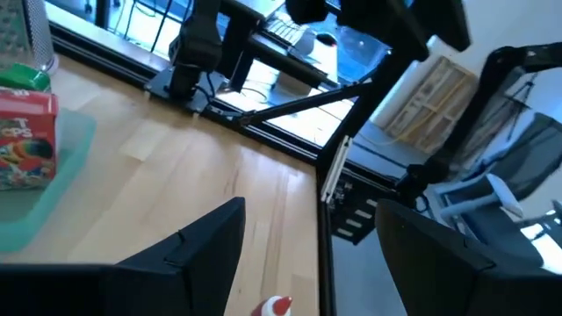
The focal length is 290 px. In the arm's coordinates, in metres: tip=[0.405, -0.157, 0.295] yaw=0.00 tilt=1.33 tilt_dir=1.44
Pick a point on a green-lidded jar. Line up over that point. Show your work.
Green-lidded jar: at (20, 77)
Going straight down, the gripper lands: below the picture
Offset right in the picture: about -0.254 m
Offset up in the picture: about 0.230 m
Picture right, in the arm's axes = (cos(yaw), sin(yaw)) = (cos(0.00), sin(0.00)) = (1.000, 0.000)
Picture up, in the arm's axes = (-sin(yaw), cos(yaw)) = (0.000, 1.000)
Move = offset right * picture right + offset up * picture up = -0.254 * (1.000, 0.000) + 0.230 * (0.000, 1.000) = (-0.254, 0.230) m
New position = tip + move = (0.405, -0.157) + (-0.254, 0.230) = (0.151, 0.073) m
Length of the move = sqrt((-0.254)^2 + 0.230^2) = 0.343 m
Lined up before moving (within 0.02 m)? 0.343 >= 0.02, so no
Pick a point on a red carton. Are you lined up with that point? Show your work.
Red carton: at (28, 106)
Going straight down, the gripper lands: below the picture
Offset right in the picture: about -0.222 m
Offset up in the picture: about 0.192 m
Picture right, in the arm's axes = (cos(yaw), sin(yaw)) = (cos(0.00), sin(0.00)) = (1.000, 0.000)
Picture up, in the arm's axes = (-sin(yaw), cos(yaw)) = (0.000, 1.000)
Move = offset right * picture right + offset up * picture up = -0.222 * (1.000, 0.000) + 0.192 * (0.000, 1.000) = (-0.222, 0.192) m
New position = tip + move = (0.405, -0.157) + (-0.222, 0.192) = (0.183, 0.035) m
Length of the move = sqrt((-0.222)^2 + 0.192^2) = 0.294 m
Lined up (within 0.02 m)? 0.294 >= 0.02, so no
